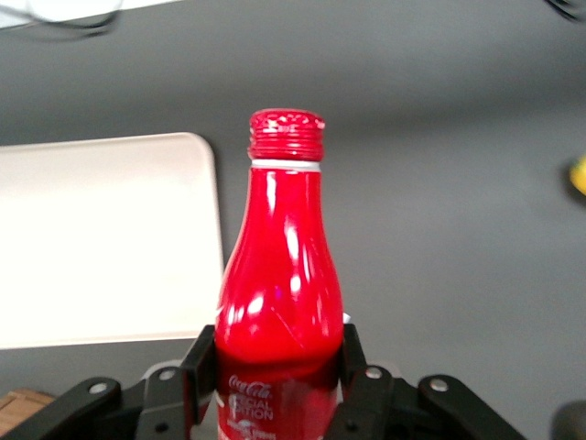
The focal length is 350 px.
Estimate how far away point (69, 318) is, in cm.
46.6
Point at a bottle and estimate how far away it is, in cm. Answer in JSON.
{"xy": [279, 325], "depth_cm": 11.8}
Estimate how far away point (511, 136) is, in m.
0.436
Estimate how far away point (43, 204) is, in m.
0.452
